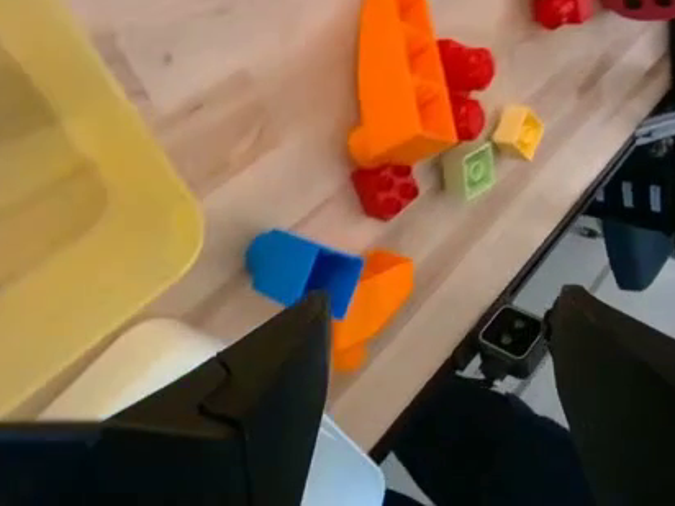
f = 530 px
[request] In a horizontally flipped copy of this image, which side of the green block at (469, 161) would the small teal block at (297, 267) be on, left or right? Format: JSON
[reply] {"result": "right"}
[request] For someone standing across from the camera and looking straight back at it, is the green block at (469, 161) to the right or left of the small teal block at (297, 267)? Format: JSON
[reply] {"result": "left"}
